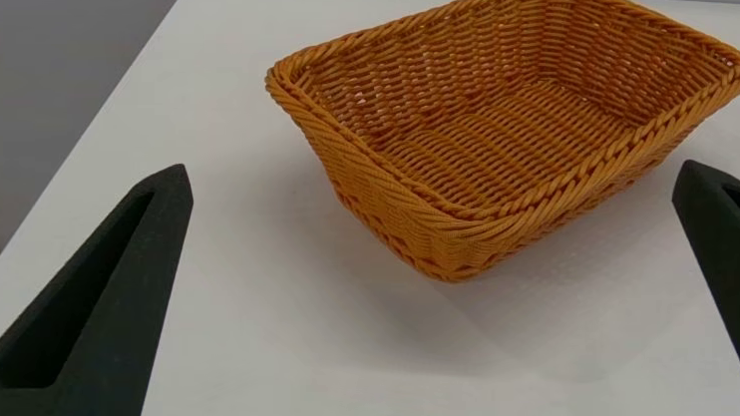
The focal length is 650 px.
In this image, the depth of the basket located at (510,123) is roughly 508 mm.
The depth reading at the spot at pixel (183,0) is 641 mm.
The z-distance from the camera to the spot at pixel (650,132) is 373 mm.
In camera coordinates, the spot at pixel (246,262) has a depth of 388 mm.
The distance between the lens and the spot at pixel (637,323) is 365 mm.
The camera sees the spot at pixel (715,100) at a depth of 397 mm.
